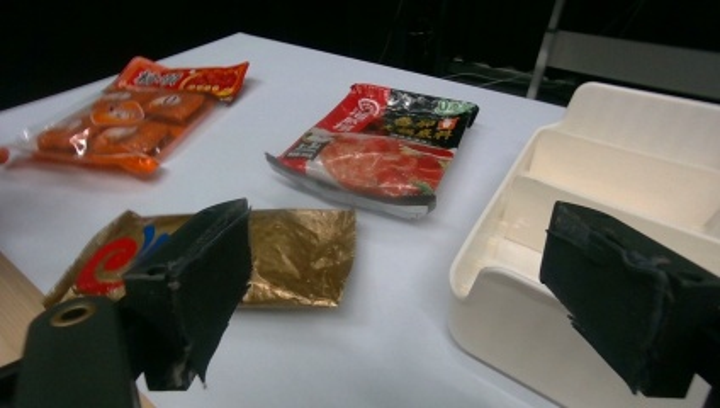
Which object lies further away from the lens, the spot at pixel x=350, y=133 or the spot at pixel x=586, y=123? The spot at pixel x=350, y=133.
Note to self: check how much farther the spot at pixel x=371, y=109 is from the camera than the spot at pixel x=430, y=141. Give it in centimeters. 6.5 centimetres.
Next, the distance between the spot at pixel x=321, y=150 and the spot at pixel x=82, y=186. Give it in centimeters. 23.7 centimetres.
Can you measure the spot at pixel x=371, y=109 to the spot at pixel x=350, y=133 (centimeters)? 8.2 centimetres.
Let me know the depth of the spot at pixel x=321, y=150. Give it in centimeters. 31.8 centimetres.
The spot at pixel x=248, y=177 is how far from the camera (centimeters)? 35.7 centimetres.
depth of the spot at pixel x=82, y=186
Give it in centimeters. 35.0 centimetres.
